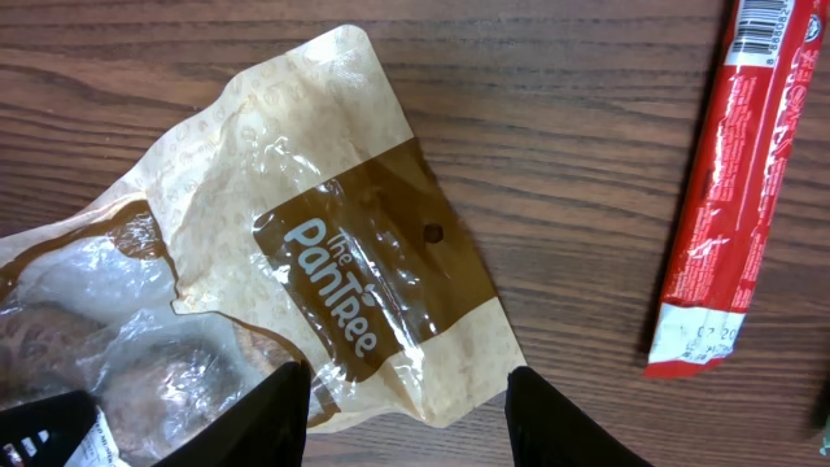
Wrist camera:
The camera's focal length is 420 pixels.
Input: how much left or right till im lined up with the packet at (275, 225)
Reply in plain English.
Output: Laterally, the packet at (275, 225) lies away from the gripper tips by 49 millimeters to the left.
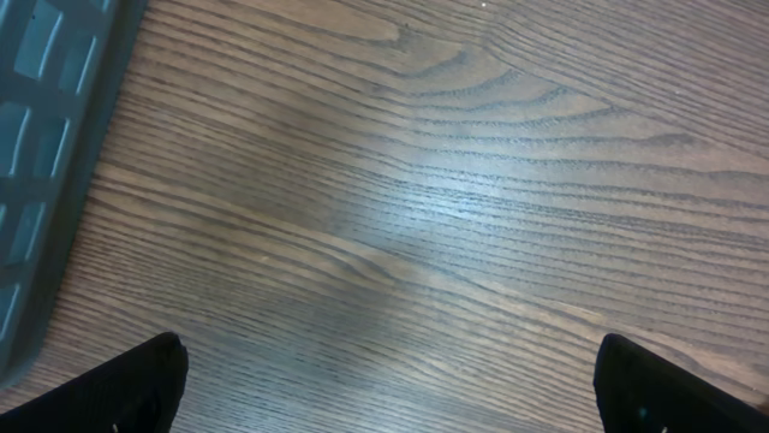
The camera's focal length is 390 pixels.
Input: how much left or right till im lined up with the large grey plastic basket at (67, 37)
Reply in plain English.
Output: Laterally, the large grey plastic basket at (67, 37) lies away from the gripper tips by 120 millimeters to the left.
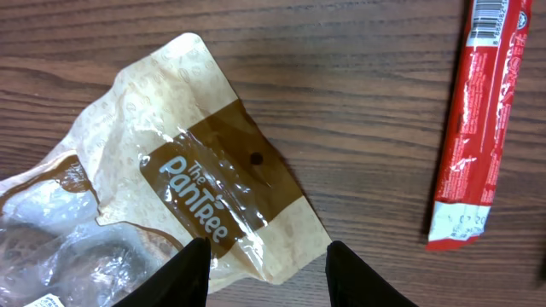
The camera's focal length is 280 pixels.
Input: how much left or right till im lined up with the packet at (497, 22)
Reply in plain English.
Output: Laterally, the packet at (497, 22) lies away from the gripper tips by 107 millimeters to the right.
